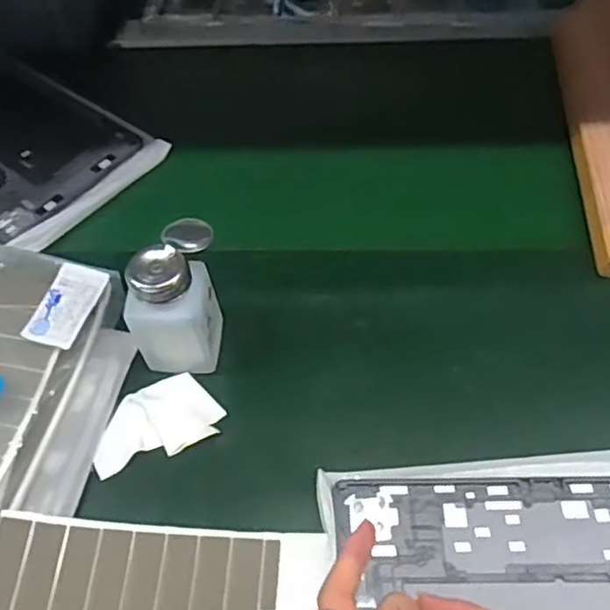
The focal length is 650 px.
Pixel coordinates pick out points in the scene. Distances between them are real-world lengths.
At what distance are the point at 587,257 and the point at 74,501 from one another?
0.437 m

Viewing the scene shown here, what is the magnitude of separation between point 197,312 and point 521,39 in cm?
48.8

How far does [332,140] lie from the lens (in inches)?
30.44

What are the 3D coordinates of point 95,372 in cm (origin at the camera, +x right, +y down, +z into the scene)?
(-15.7, 5.1, 48.3)

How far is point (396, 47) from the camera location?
2.361 ft

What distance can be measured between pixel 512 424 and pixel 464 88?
0.426 m

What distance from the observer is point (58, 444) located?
45.8 cm

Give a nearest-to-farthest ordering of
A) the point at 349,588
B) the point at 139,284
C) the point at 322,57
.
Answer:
the point at 349,588 → the point at 139,284 → the point at 322,57

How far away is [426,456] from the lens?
463mm

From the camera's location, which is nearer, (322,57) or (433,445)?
(433,445)

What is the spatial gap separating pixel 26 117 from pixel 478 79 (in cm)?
48.9

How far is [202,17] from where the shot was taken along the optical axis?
72.7cm

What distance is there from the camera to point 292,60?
0.735 metres

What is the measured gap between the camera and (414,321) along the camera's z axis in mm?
497

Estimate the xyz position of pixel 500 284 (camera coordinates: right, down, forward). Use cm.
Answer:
(15.3, -1.6, 50.7)

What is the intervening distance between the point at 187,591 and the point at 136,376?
0.157 m

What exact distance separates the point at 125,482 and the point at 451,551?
22.5cm

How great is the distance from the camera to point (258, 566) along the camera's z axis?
419mm

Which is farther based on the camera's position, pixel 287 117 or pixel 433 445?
pixel 287 117

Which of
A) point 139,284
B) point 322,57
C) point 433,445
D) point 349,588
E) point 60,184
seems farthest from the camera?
point 322,57

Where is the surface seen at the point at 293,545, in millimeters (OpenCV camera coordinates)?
(-8, 157, 422)

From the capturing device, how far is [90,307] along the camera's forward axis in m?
0.490
